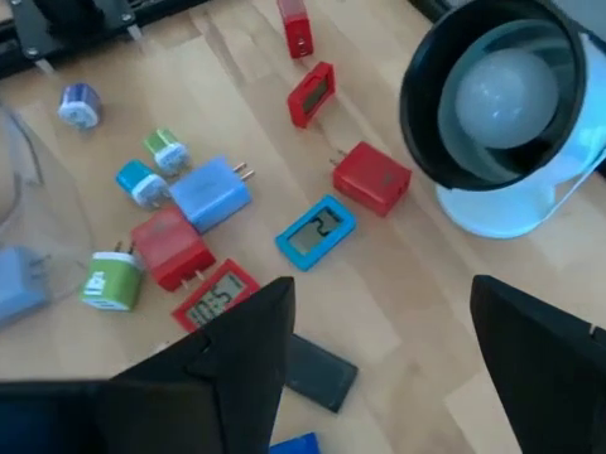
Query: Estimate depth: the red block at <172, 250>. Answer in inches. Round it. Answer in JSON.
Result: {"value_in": 13}
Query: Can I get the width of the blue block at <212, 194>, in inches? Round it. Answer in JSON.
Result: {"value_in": 2}
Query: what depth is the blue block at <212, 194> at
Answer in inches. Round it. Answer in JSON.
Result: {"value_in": 14}
